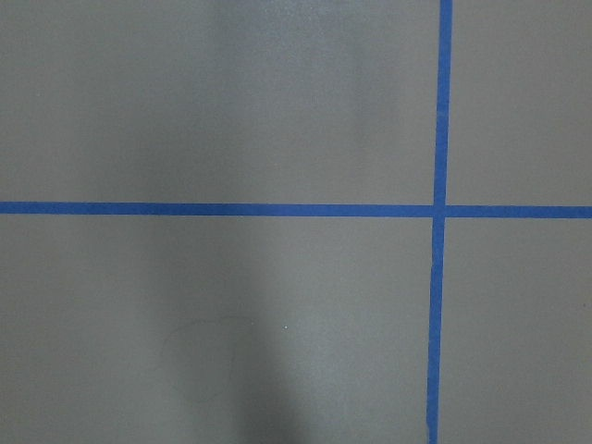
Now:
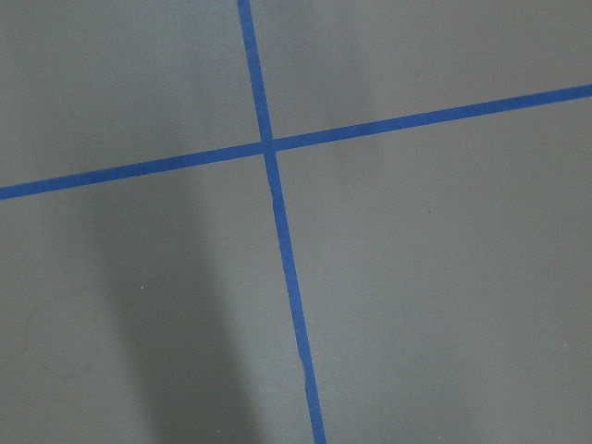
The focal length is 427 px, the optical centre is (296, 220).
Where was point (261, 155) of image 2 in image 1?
[430, 219]
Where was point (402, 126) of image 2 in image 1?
[578, 216]
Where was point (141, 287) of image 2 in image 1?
[286, 325]
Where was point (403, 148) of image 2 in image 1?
[574, 238]
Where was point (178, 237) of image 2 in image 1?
[331, 283]
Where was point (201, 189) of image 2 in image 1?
[364, 241]
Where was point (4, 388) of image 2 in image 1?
[132, 397]
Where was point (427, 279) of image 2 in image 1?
[570, 372]
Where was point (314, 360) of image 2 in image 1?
[439, 430]
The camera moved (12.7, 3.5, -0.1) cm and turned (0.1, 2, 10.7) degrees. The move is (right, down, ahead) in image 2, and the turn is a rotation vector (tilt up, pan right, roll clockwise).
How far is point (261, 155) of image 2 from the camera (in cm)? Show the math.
In image 1: (430, 219)
Lens distortion: small
Corrected for the turn = (430, 219) rotated by (-0.1, -2, -10.7) degrees = (411, 197)
Parallax in x = 411 - 261 = 150 px
Pixels from centre = 411 - 296 = 115 px
Depth = (focal length * move right - pixels from centre * move ahead) / parallax = (427 * 12.7 - 115 * (-0.1)) / 150 = (5422.9 - (-11.5)) / 150 = 5434.4 / 150 = 36.2 cm
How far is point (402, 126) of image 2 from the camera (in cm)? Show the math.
In image 1: (578, 216)
Lens distortion: small
Corrected for the turn = (578, 216) rotated by (-0.1, -2, -10.7) degrees = (552, 167)
Parallax in x = 552 - 402 = 150 px
Pixels from centre = 552 - 296 = 256 px
Depth = (focal length * move right - pixels from centre * move ahead) / parallax = (427 * 12.7 - 256 * (-0.1)) / 150 = (5422.9 - (-25.6)) / 150 = 5448.5 / 150 = 36.3 cm
